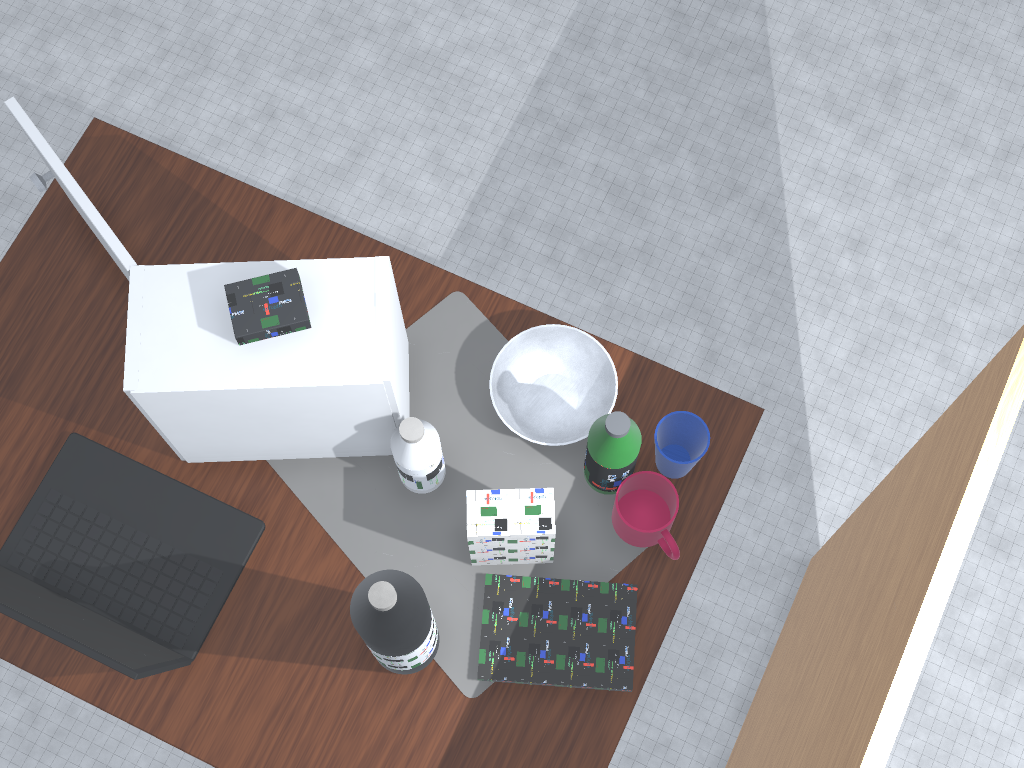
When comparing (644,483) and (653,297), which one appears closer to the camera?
(644,483)

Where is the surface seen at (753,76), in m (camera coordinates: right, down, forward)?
(0.482, -0.614, 2.798)

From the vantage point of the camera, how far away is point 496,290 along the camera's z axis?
2651 mm

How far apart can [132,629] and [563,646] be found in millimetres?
555

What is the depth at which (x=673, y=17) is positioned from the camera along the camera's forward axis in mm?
2845

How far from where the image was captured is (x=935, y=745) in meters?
2.368

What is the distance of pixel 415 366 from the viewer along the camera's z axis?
1931 mm

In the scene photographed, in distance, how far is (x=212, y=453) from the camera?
72.90 inches

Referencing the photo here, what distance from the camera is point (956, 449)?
148.4 cm

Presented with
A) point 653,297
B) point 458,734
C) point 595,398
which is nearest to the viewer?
point 458,734

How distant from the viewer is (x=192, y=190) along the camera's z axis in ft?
6.645

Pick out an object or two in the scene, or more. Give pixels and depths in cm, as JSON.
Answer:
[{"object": "laptop", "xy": [123, 560], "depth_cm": 183.4}, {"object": "book", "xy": [558, 632], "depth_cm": 179.1}]

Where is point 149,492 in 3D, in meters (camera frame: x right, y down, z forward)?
(-0.482, 0.144, 1.865)

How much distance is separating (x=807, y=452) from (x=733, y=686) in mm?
446

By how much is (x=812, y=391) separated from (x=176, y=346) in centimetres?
133.7

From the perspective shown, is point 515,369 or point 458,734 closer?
point 458,734

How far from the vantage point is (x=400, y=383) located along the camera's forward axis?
1.769m

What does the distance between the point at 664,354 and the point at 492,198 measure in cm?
45.6
